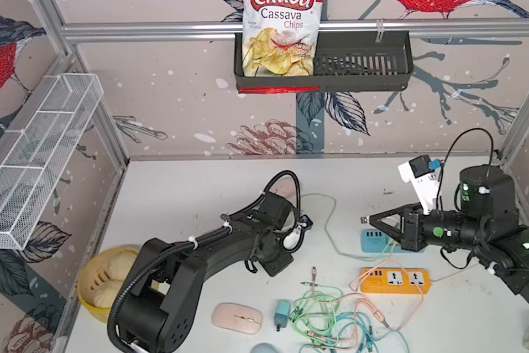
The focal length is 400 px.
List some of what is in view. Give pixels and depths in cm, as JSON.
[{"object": "flat pink wireless mouse", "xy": [229, 316], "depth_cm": 89.7}, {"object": "teal multi-head charging cable", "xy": [333, 346], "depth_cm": 85.5}, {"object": "aluminium back crossbar", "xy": [320, 26], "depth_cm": 88.8}, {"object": "Chuba cassava chips bag", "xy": [282, 2], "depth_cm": 84.5}]
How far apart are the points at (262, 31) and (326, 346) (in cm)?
68.9
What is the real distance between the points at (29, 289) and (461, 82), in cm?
116.7
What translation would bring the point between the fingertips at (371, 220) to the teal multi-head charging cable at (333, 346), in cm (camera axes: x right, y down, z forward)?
-5.3, 27.8, 14.5
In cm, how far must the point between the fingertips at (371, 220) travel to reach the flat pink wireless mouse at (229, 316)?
40.8
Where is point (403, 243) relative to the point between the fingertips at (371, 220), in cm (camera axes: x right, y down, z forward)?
3.5, 3.0, -7.9
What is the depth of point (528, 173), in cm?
116.8
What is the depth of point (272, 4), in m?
0.84
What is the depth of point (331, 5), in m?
0.94
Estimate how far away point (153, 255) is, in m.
0.53
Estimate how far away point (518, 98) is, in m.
1.13
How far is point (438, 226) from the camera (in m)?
0.62
